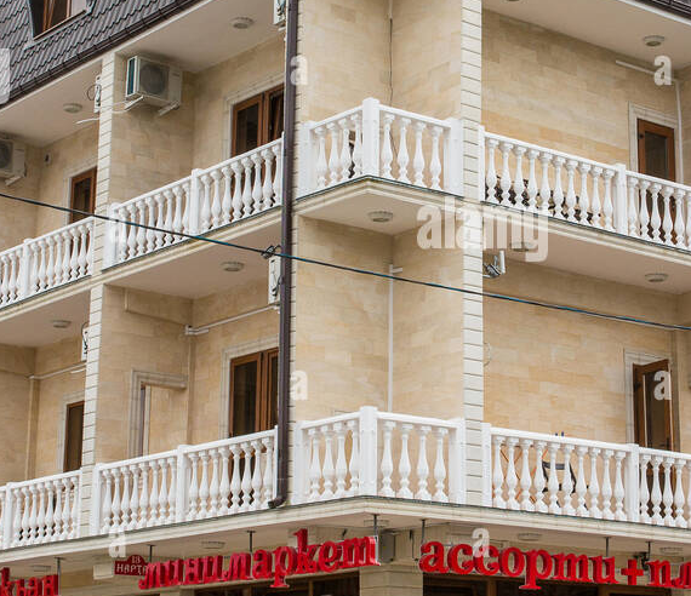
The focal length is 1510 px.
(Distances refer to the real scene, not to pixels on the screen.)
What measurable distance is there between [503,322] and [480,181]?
253 centimetres

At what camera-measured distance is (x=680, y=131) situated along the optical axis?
2324cm

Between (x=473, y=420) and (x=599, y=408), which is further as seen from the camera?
(x=599, y=408)

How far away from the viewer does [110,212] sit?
2219 centimetres

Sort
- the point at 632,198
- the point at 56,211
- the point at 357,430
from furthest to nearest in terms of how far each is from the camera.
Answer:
the point at 56,211, the point at 632,198, the point at 357,430

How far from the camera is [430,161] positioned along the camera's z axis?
18.7 meters

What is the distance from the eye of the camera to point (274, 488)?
1812 cm

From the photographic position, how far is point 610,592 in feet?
67.9

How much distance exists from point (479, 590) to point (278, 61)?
840cm

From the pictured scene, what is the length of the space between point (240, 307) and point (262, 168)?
9.71 ft

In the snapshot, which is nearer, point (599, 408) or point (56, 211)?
point (599, 408)

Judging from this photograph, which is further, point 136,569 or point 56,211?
point 56,211

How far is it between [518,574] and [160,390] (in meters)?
7.26

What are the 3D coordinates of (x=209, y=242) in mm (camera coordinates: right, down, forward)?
(-1762, -719, 19862)

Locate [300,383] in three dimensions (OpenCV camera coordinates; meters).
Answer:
(-0.55, 1.05, 18.60)

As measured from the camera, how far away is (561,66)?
22.2m

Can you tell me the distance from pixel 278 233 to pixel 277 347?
228 centimetres

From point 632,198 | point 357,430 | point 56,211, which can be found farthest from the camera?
point 56,211

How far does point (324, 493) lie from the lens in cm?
1744

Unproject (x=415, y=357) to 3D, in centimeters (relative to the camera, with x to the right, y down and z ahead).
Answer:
(89, 77, 1930)

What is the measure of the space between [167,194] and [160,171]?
193 centimetres

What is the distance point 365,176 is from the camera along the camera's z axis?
18011 mm

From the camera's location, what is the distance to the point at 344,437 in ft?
57.5
